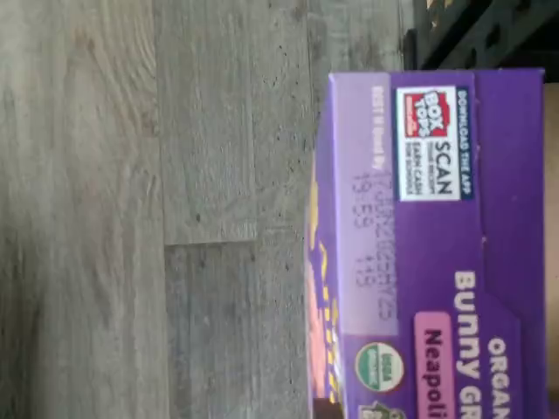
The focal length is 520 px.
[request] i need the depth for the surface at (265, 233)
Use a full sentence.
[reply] The camera depth at the surface at (265, 233) is 0.481 meters.
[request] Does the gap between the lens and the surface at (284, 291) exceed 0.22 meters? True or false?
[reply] True
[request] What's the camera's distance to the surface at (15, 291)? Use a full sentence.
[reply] From the look of it, the surface at (15, 291) is 0.477 meters from the camera.
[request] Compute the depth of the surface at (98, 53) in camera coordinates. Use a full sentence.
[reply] The camera sees the surface at (98, 53) at a depth of 0.489 meters.
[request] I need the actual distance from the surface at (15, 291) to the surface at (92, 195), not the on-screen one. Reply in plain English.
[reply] Straight-line distance, the surface at (15, 291) to the surface at (92, 195): 0.110 meters.
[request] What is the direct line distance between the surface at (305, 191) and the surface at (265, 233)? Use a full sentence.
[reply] The 3D distance between the surface at (305, 191) and the surface at (265, 233) comes to 0.053 meters.
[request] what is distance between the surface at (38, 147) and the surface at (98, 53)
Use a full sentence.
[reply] The distance from the surface at (38, 147) to the surface at (98, 53) is 0.102 meters.
